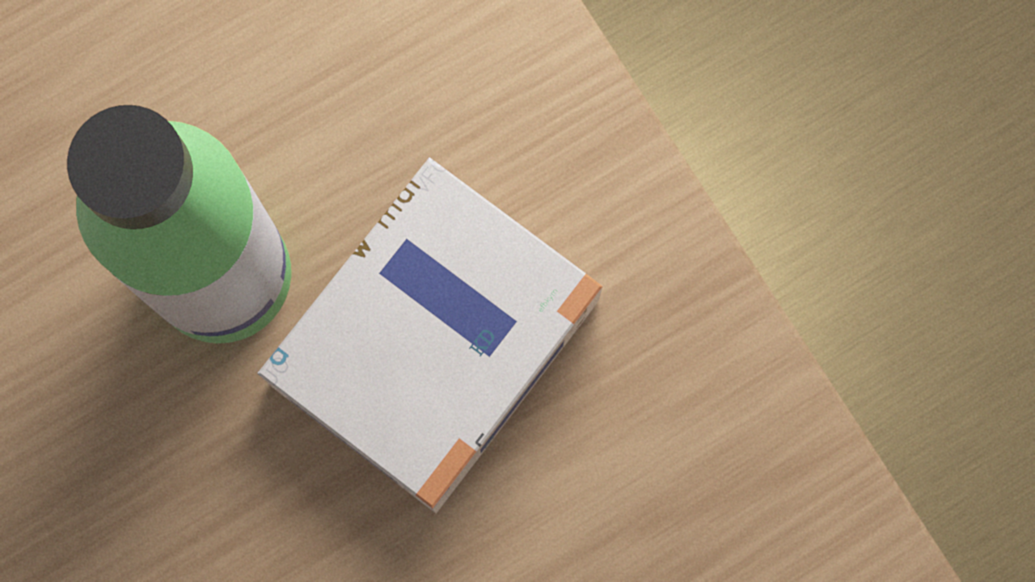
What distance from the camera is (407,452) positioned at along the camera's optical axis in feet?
1.79

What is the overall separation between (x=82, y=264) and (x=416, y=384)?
12.7 centimetres

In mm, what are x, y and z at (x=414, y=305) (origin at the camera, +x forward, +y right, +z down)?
(556, -33, 5)

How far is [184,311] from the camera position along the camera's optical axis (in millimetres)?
520

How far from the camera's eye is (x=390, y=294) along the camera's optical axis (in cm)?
55.6

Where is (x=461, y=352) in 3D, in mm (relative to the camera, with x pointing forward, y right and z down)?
(553, -18, 20)

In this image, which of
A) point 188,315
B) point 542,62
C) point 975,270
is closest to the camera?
point 188,315

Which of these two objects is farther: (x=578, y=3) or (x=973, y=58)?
(x=973, y=58)

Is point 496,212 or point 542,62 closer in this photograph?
point 496,212

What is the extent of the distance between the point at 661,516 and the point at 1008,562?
85.8 centimetres

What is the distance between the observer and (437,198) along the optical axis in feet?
1.84

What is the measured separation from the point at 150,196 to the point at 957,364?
40.99 inches

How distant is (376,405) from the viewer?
1.803 feet

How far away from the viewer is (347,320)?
1.820ft

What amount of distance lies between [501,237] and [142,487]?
145 millimetres

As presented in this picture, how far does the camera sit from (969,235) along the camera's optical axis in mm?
1396

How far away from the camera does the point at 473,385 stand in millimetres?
551
